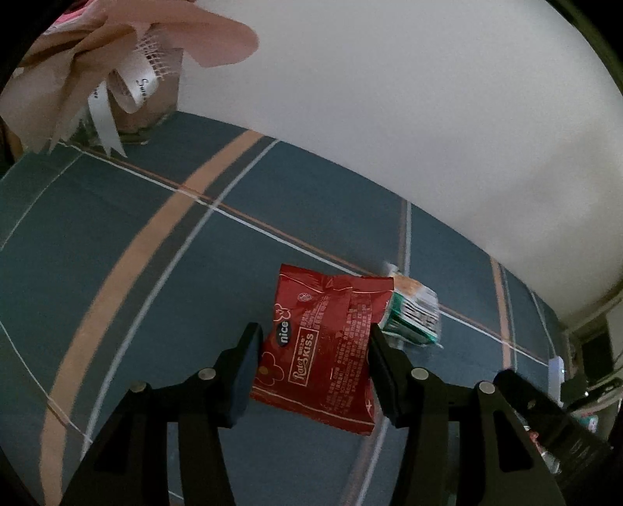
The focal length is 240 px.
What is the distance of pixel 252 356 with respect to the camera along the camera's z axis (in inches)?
3.81

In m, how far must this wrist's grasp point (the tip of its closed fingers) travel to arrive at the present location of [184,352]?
0.083

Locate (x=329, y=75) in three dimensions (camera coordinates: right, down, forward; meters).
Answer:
(0.022, -0.216, 0.205)

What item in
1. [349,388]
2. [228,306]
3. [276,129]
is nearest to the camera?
[349,388]

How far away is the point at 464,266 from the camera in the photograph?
27.7 centimetres

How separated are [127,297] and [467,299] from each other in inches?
13.44

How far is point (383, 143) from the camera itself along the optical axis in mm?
255

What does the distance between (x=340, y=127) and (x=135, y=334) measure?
294 millimetres

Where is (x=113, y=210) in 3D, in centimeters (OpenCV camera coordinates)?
(-17.8, -5.1, 15.8)

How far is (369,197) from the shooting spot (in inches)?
10.75

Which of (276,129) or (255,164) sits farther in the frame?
(276,129)

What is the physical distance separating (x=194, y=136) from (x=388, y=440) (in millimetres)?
367

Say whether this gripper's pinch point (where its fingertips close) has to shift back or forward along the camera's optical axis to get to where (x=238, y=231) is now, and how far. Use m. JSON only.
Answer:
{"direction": "forward", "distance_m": 0.060}

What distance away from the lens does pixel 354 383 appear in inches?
4.00

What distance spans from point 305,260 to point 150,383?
0.493 ft

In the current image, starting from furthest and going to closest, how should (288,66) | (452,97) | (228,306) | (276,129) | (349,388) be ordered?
1. (276,129)
2. (288,66)
3. (452,97)
4. (228,306)
5. (349,388)

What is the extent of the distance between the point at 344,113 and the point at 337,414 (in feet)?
0.950

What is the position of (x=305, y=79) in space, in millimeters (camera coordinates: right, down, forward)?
(-5, -217, 214)

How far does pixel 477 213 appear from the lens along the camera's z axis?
11.13 inches

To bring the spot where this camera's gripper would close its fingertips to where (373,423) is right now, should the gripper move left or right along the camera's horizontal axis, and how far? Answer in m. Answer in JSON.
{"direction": "right", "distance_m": 0.031}

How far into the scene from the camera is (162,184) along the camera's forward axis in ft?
0.619

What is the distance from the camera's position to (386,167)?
277 millimetres

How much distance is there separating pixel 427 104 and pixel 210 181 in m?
0.251

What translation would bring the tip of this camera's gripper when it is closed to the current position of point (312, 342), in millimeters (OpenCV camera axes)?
(1, 1, -21)

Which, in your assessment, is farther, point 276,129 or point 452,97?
point 276,129

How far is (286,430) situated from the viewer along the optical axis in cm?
12.7
